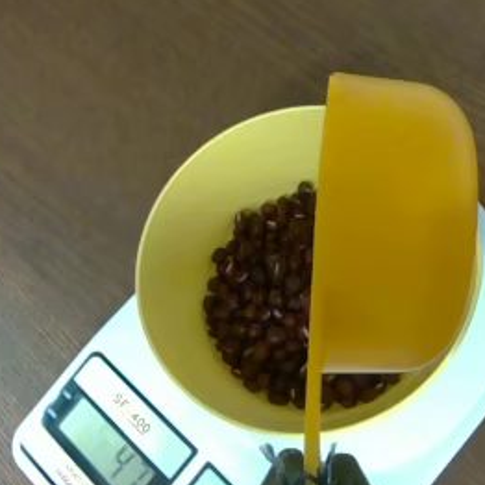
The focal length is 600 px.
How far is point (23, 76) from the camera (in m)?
0.361
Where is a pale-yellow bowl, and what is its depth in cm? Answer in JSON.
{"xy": [248, 167], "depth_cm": 24.1}
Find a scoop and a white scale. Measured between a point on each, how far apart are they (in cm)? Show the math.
Scoop: at (397, 173), depth ≈ 10.6 cm
White scale: at (147, 469), depth ≈ 25.4 cm
Gap in the image plane ≈ 13.6 cm
Depth gap = 25.4 - 10.6 = 14.8 cm
Straight-line distance = √(gap in the image plane² + depth gap²) = √(13.6² + 14.8²) = 20.1 cm
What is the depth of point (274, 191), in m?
0.256
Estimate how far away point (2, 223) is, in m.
0.328
